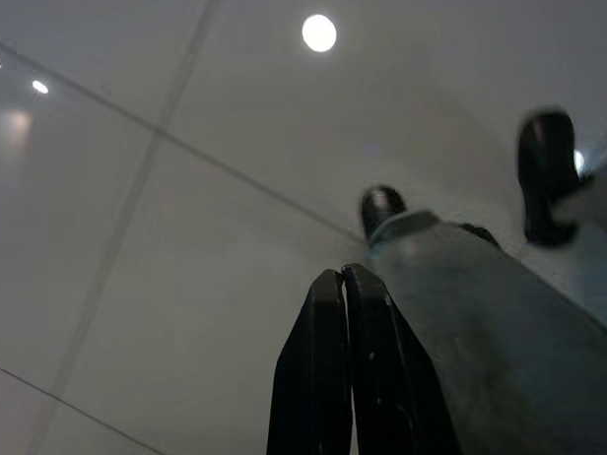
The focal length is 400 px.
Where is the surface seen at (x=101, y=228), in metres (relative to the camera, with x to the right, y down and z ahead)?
(-0.334, 0.002, 0.661)

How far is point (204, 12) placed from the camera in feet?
1.90

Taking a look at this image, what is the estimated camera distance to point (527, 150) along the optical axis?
56.0 cm

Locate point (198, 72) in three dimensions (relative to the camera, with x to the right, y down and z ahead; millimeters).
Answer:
(-157, -232, 600)

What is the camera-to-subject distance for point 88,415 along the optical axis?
773 millimetres

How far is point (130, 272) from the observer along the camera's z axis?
67.8cm

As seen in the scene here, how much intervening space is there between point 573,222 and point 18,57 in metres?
0.85

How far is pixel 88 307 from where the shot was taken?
2.282 ft

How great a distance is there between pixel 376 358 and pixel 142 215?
645 mm

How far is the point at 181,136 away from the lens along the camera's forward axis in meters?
0.62

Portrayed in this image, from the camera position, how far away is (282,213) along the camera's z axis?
25.29 inches

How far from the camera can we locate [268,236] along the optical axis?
25.66 inches

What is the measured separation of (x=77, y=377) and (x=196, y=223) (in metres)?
0.37

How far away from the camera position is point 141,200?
2.123ft

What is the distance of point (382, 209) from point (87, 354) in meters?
0.58

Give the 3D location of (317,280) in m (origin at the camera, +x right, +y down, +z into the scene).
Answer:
(0.004, 0.013, 0.100)

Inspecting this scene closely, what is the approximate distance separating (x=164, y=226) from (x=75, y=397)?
37.4 cm

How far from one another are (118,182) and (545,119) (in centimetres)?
63.9
